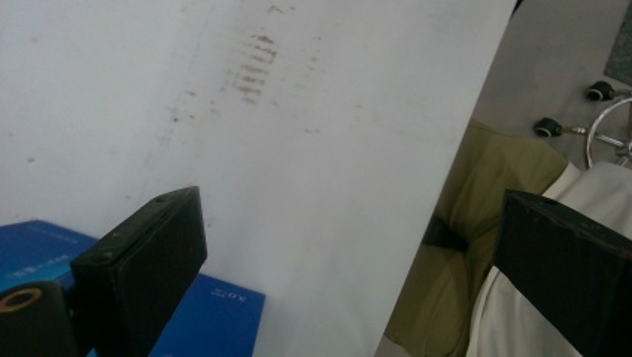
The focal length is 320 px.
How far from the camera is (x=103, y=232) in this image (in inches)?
13.00

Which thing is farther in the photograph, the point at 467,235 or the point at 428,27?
the point at 467,235

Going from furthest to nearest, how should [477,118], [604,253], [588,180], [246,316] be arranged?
[477,118] → [588,180] → [246,316] → [604,253]

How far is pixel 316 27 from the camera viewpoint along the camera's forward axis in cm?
34.3

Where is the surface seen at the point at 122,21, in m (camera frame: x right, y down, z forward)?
(-0.196, -0.161, 0.326)

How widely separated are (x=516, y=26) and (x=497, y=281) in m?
1.037

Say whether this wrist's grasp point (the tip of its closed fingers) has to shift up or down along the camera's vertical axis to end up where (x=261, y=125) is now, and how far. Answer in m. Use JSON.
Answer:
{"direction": "up", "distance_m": 0.064}

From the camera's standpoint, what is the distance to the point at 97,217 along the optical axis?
329mm

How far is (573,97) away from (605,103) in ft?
0.374

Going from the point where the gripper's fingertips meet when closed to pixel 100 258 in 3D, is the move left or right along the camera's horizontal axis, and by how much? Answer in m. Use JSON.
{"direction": "left", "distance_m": 0.050}

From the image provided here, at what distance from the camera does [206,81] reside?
335 millimetres

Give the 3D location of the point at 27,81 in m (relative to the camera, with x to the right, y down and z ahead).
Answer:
(-0.286, -0.098, 0.319)

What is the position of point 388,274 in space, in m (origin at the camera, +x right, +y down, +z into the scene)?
(0.080, 0.105, 0.357)

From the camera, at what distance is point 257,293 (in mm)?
331

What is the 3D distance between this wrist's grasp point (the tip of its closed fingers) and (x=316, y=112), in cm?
24.6

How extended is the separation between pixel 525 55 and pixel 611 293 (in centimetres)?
130.7

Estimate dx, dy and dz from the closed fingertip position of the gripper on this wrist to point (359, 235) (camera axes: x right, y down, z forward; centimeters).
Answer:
(3.8, 5.4, 24.0)

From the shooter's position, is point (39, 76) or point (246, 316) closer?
point (246, 316)

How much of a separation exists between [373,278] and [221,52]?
292mm

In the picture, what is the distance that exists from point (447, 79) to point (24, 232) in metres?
0.445

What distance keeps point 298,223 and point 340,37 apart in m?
0.205

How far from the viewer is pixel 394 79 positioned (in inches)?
13.89

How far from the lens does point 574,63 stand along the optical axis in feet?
3.644

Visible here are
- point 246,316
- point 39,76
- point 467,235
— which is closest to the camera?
point 246,316

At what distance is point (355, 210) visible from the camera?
35.2cm

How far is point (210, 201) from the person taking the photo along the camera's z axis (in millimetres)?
339
